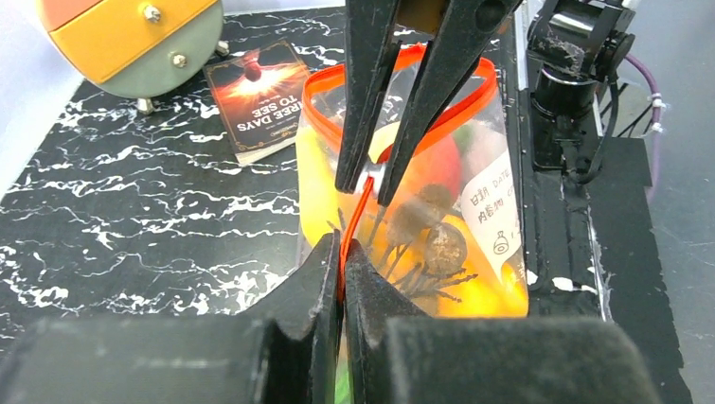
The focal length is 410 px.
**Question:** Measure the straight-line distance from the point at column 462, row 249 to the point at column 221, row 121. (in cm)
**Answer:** Approx. 47.7 cm.

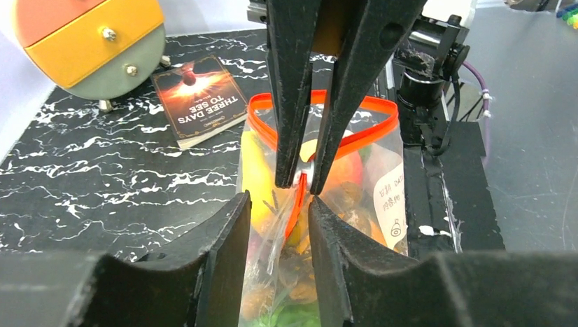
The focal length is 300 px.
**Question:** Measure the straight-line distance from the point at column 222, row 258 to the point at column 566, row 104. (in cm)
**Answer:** Approx. 58.4 cm.

